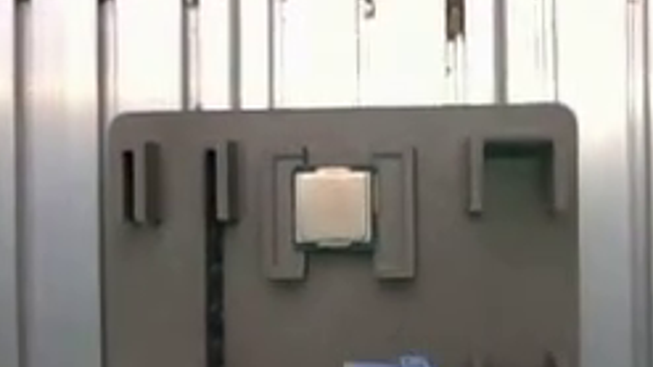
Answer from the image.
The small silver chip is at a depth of 0.45 meters.
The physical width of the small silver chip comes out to 0.03 meters.
